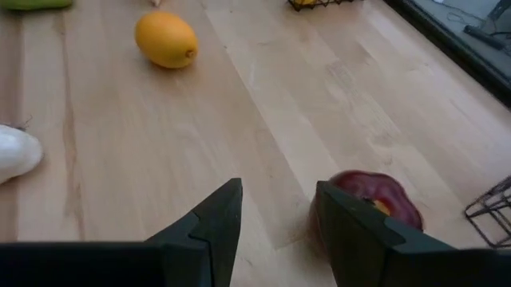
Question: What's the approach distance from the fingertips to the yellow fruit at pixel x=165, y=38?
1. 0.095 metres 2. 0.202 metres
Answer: 2. 0.202 metres

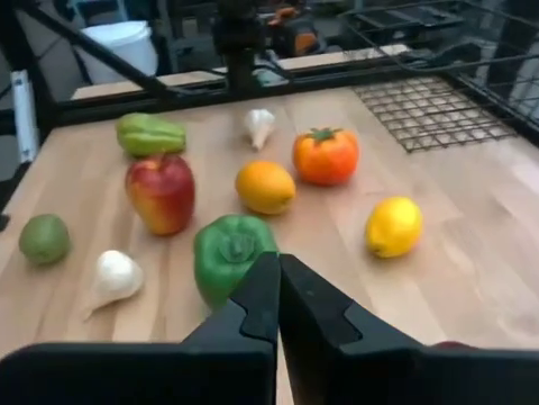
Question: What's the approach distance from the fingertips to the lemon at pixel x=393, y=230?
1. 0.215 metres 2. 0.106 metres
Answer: 1. 0.215 metres

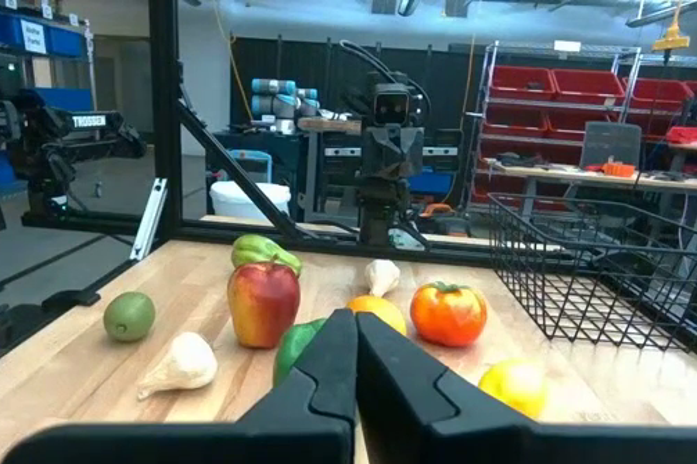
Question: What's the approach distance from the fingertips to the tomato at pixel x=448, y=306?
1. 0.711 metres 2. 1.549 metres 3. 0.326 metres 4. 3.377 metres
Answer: 3. 0.326 metres

